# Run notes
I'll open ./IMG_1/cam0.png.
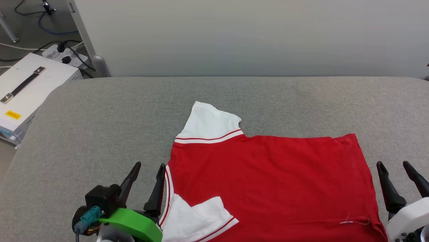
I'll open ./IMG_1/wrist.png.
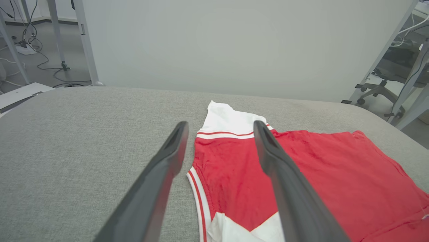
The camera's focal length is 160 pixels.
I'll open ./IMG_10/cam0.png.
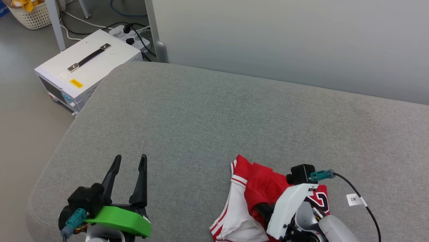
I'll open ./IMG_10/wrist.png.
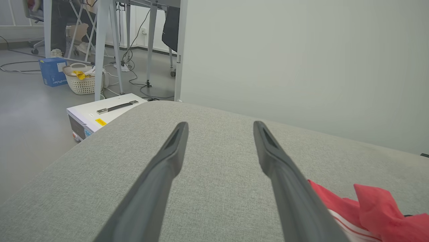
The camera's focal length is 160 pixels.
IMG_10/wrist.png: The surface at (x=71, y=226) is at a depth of 0.171 m.
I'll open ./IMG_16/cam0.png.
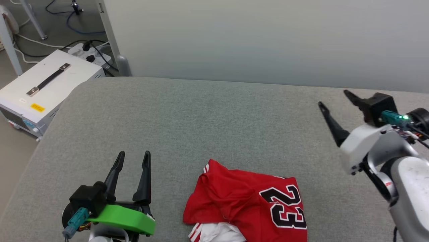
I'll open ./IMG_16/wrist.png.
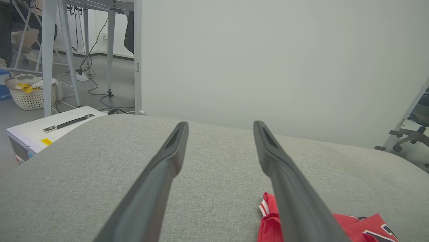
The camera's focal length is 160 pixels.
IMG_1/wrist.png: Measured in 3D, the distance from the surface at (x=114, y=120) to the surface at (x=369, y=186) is 0.446 m.
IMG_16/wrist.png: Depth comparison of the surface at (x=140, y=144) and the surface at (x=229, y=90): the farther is the surface at (x=229, y=90).
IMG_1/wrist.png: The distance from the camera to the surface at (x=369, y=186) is 0.256 m.
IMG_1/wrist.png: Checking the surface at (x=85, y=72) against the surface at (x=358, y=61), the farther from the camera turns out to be the surface at (x=85, y=72).
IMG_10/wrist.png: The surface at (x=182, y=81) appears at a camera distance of 0.717 m.
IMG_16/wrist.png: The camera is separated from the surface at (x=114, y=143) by 0.324 m.
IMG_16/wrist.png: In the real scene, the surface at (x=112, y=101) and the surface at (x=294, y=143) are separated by 1.241 m, point to point.
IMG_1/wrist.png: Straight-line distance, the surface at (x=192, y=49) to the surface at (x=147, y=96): 0.276 m.
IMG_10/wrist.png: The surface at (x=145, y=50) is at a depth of 2.642 m.
